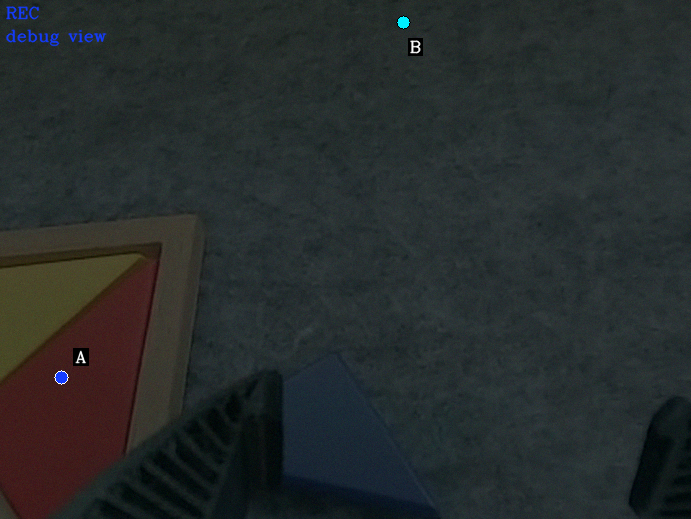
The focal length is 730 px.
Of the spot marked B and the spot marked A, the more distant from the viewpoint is the spot marked B.
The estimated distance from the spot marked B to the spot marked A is 6.4 inches.
